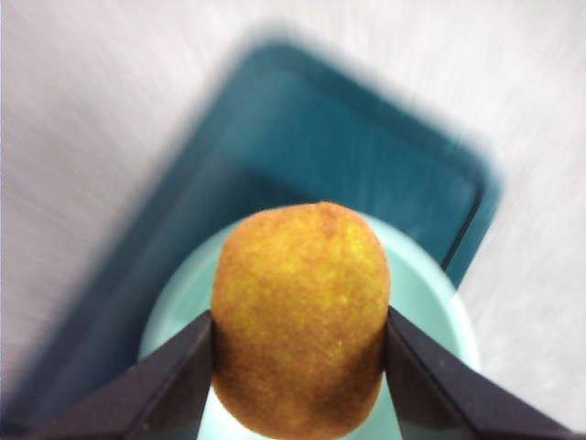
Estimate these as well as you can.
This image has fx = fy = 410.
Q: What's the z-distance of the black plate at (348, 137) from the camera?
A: 238 mm from the camera.
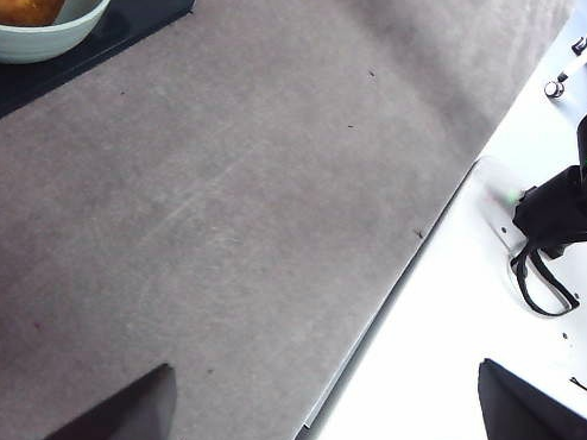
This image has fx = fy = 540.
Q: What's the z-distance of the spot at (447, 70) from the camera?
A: 555 mm from the camera.
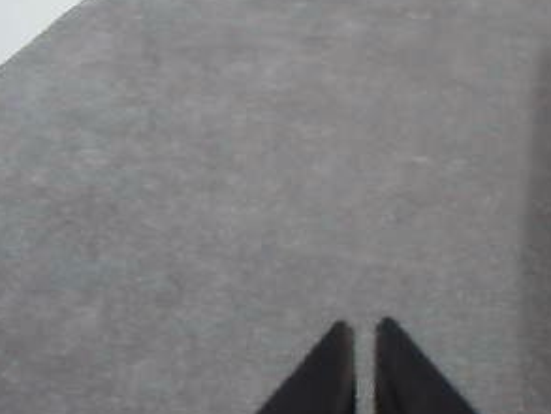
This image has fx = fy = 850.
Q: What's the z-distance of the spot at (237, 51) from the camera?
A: 457 mm from the camera.
